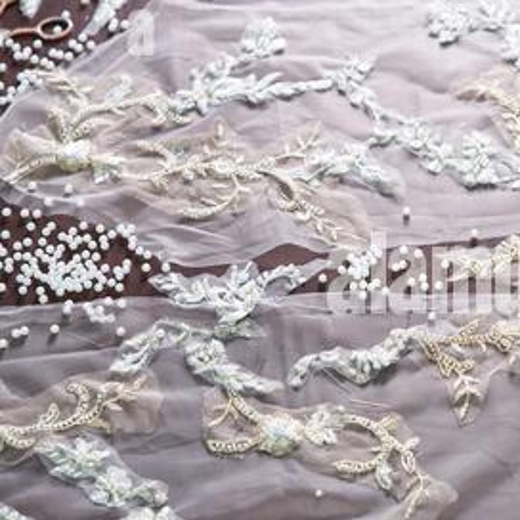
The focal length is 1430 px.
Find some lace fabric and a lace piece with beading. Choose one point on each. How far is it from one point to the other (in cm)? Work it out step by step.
Lace fabric: at (335, 452), depth ≈ 115.6 cm
Lace piece with beading: at (486, 341), depth ≈ 119.1 cm
Gap in the image plane ≈ 15.2 cm
Depth gap = 119.1 − 115.6 = 3.5 cm
Distance = √(gap in the image plane² + depth gap²) = √(15.2² + 3.5²) = 15.6 cm
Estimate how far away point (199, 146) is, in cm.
128.5
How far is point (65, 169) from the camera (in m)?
1.269
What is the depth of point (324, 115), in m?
1.302
